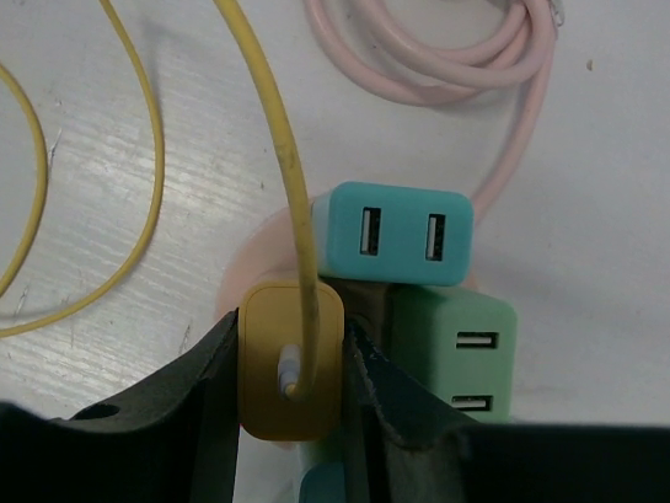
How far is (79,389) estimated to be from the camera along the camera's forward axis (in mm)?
185

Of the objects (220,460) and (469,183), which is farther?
(469,183)

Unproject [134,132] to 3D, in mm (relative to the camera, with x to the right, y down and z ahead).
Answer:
(-78, -46, 184)

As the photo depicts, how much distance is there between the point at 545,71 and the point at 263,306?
16.4 cm

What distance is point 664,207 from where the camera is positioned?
0.223 meters

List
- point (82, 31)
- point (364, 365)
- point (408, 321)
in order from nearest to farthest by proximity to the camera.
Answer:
point (364, 365)
point (408, 321)
point (82, 31)

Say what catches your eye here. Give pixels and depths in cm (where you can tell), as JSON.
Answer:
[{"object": "pink cable", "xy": [465, 57]}, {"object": "teal adapter", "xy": [394, 231], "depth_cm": 13.2}, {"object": "green adapter", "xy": [455, 352], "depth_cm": 13.6}, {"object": "round pink socket hub", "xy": [253, 260], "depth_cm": 19.4}, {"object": "yellow plug", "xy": [290, 396], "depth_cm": 12.2}]

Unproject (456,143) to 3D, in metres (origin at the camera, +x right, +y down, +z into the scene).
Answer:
(0.051, -0.045, 0.205)

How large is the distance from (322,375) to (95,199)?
0.388 feet

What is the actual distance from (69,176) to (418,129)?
140 millimetres

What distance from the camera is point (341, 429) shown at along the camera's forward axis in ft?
0.420

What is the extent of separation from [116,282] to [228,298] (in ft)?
0.143

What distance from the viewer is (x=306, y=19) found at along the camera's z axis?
0.632 ft

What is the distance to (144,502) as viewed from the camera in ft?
0.205

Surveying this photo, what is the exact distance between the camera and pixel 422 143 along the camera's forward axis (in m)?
0.203

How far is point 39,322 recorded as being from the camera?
181mm

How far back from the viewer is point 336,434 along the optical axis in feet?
0.436

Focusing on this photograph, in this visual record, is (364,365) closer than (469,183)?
Yes
